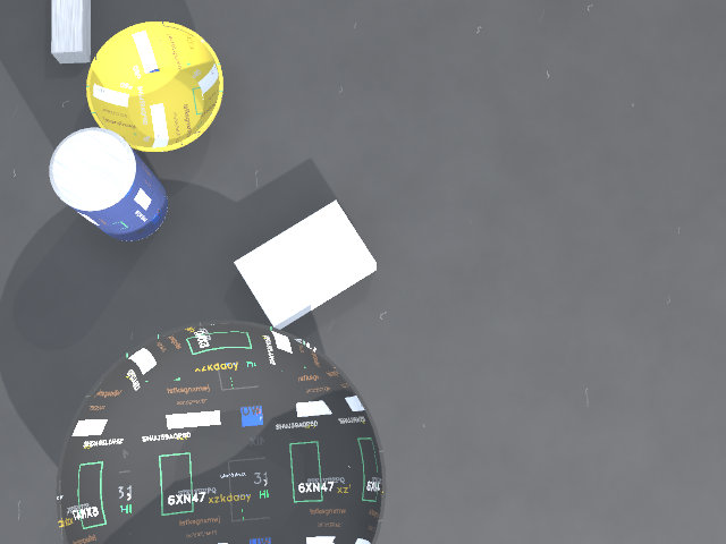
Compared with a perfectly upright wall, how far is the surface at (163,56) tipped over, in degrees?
Around 35 degrees

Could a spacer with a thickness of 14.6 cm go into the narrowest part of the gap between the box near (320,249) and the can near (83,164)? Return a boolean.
False

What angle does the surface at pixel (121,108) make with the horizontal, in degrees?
Around 53 degrees

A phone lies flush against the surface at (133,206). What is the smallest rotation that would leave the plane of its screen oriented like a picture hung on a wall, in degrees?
Around 0 degrees

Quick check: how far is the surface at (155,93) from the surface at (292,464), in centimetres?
Around 35.3 cm

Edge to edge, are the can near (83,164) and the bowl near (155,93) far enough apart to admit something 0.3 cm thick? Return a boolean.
True

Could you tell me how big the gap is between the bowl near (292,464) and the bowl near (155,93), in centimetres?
Around 16.1 cm

